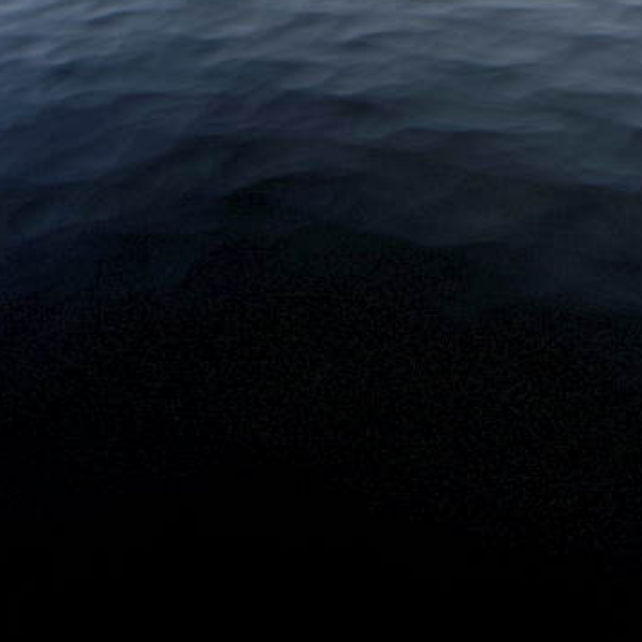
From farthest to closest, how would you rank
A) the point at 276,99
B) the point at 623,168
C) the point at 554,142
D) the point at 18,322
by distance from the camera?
the point at 276,99, the point at 554,142, the point at 623,168, the point at 18,322

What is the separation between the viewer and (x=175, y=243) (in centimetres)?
2663

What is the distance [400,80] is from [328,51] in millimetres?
6679

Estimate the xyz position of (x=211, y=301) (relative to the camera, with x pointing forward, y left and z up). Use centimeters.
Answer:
(2354, 439, 56)

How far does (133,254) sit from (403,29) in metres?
29.5

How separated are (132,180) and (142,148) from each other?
3330 millimetres

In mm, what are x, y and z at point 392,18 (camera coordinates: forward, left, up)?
(47057, -5322, 21514)

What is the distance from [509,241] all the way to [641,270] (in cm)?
540

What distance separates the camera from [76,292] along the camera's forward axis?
957 inches

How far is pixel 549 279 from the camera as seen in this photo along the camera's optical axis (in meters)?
24.0

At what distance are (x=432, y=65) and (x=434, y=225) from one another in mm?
17918

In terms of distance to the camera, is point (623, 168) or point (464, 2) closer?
point (623, 168)

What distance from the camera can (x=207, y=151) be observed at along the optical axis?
32797 mm

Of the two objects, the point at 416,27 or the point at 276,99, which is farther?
the point at 416,27

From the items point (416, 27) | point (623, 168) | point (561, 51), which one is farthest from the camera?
point (416, 27)

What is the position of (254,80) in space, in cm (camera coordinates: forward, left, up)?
(3958, 418, 1460)

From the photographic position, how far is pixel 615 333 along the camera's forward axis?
21588 millimetres

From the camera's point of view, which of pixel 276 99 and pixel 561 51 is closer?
pixel 276 99

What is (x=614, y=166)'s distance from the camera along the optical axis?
30566 millimetres

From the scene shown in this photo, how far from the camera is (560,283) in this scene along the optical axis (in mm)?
23857

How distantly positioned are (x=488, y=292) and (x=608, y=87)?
2133 cm

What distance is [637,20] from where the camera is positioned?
45.4m

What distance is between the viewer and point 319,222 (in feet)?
90.6
